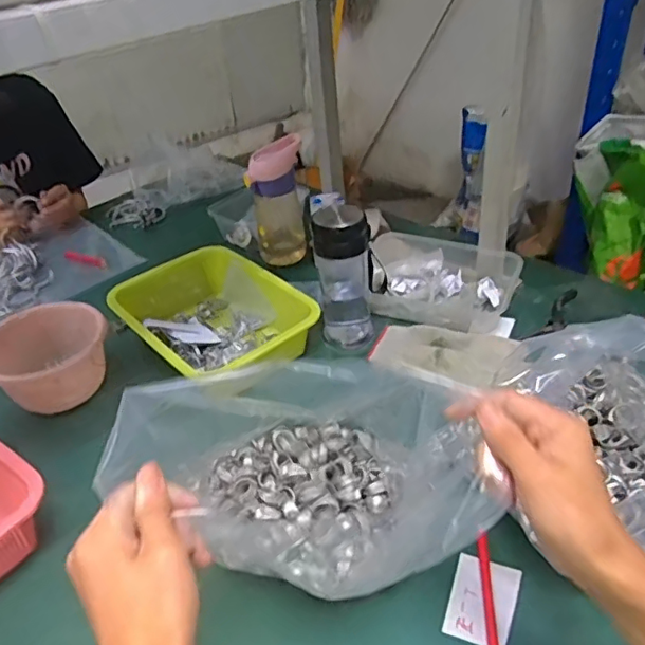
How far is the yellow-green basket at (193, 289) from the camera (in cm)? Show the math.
Endpoints: (126, 325), (304, 293)
Actual size ≈ 24.5 cm
Size in the image = √((304 - 126)² + (325 - 293)²) = 181 px
Focal length ≈ 590 px
Depth = focal length · actual size / size in the image = 590 · 24.5 / 181 = 79.9 cm
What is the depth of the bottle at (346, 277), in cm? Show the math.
Endpoints: (338, 203), (352, 351)
Actual size ≈ 19.3 cm
Size in the image = √((352 - 338)² + (351 - 203)²) = 149 px
Depth = focal length · actual size / size in the image = 590 · 19.3 / 149 = 76.4 cm
